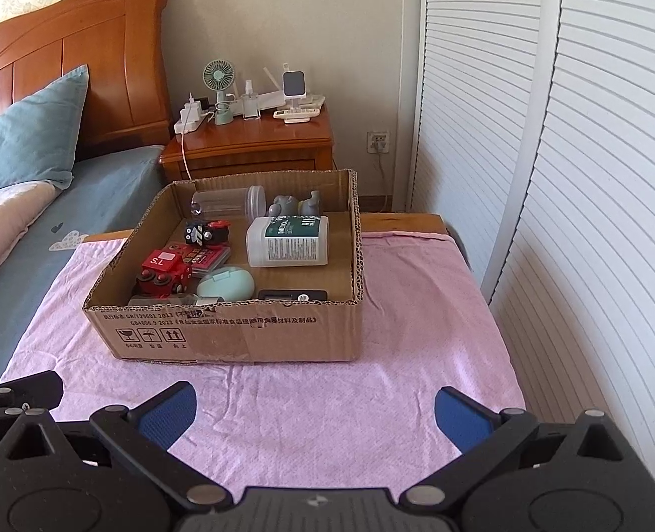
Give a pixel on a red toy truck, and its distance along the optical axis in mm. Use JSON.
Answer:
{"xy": [161, 273], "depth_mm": 349}

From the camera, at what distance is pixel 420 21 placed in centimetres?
104.2

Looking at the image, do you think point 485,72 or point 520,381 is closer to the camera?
point 520,381

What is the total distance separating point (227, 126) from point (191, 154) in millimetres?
190

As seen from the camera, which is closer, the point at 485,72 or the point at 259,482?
the point at 259,482

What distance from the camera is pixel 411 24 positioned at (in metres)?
1.057

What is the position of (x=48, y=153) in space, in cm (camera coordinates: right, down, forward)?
(-79.3, -34.9, 81.2)

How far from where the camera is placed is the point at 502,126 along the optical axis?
2.205ft

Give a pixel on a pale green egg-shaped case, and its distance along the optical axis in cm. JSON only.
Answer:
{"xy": [224, 283], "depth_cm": 35.6}

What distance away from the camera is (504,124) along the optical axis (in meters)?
0.663

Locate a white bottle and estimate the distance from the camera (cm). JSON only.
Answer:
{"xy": [290, 240], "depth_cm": 37.3}

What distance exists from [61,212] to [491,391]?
98.3 centimetres

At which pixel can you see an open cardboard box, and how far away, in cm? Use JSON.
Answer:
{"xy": [234, 331], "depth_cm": 29.6}

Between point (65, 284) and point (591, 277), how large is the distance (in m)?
0.722

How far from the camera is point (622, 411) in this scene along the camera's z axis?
321 millimetres

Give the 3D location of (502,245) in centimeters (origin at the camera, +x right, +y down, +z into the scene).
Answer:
(33.6, -4.5, 65.7)

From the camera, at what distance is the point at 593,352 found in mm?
396

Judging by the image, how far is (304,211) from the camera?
0.440 metres

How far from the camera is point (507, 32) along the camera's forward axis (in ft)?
1.836

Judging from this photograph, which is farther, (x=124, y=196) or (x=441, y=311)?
(x=124, y=196)

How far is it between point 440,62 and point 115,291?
41.33 inches
